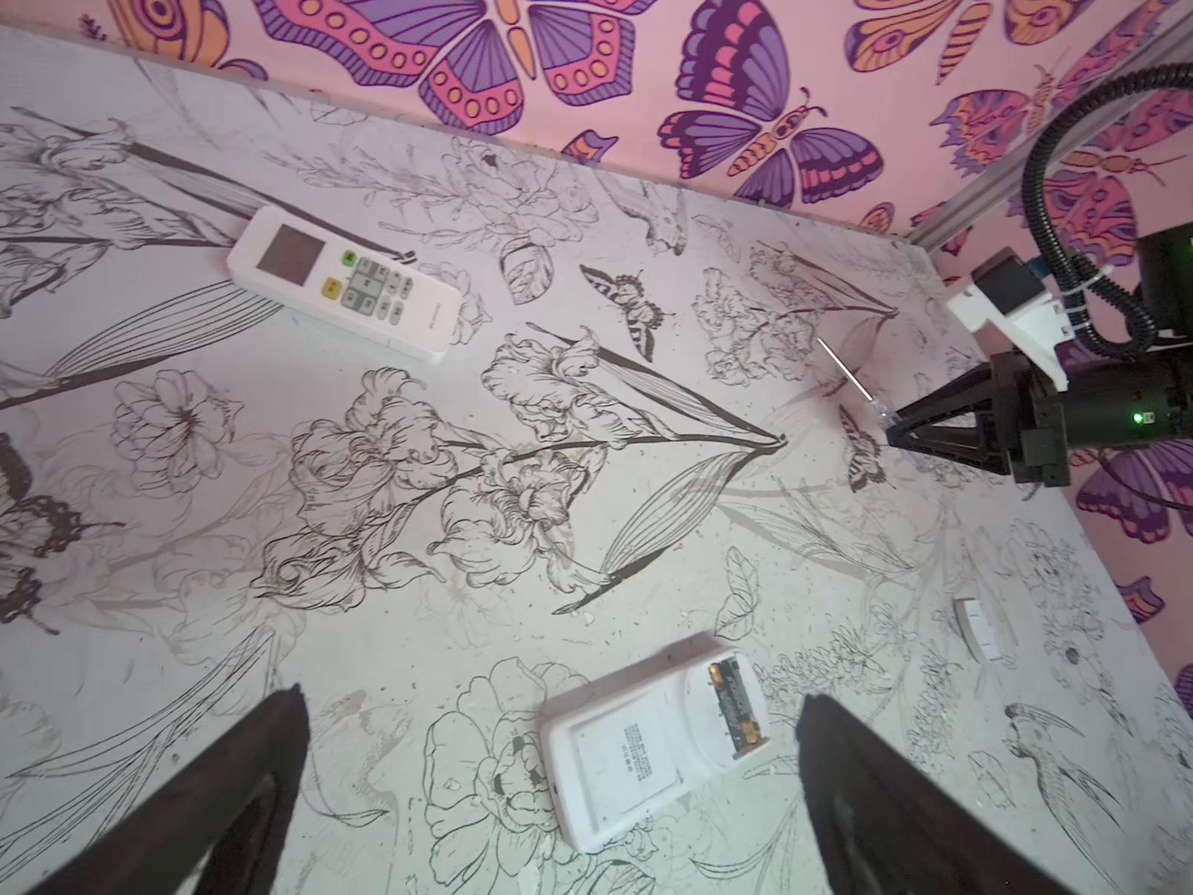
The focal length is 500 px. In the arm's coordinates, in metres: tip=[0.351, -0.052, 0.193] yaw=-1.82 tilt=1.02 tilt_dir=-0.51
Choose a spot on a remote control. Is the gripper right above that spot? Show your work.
Remote control: pixel (652, 737)
Going straight down, the gripper lands at: (396, 734)
Gap right in the image ≈ 0.136 m
Gap up in the image ≈ -0.004 m
Image right, in the arm's axes = (cos(yaw), sin(yaw)) = (cos(-1.82), sin(-1.82)) = (-0.247, -0.969)
Image up, in the arm's axes = (-sin(yaw), cos(yaw)) = (0.969, -0.247)
Move = gap right × image right + gap up × image up = 0.136 × (-0.247, -0.969) + (-0.004) × (0.969, -0.247) = (-0.037, -0.131) m
Target = tip + move = (0.351, -0.052) + (-0.037, -0.131) = (0.314, -0.183) m
Length of the move = √((-0.037)² + (-0.131)²) = 0.136 m
Lined up (within 0.02 m)? 0.136 ≥ 0.02, so no
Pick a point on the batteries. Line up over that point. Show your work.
Batteries: pixel (736, 702)
Going straight down, the gripper lands at: (396, 734)
Gap right in the image ≈ 0.200 m
Gap up in the image ≈ 0.013 m
Image right, in the arm's axes = (cos(yaw), sin(yaw)) = (cos(-1.82), sin(-1.82)) = (-0.247, -0.969)
Image up, in the arm's axes = (-sin(yaw), cos(yaw)) = (0.969, -0.247)
Move = gap right × image right + gap up × image up = 0.200 × (-0.247, -0.969) + 0.013 × (0.969, -0.247) = (-0.037, -0.197) m
Target = tip + move = (0.351, -0.052) + (-0.037, -0.197) = (0.314, -0.249) m
Length of the move = √((-0.037)² + (-0.197)²) = 0.200 m
Already lined up (within 0.02 m)? 0.200 ≥ 0.02, so no
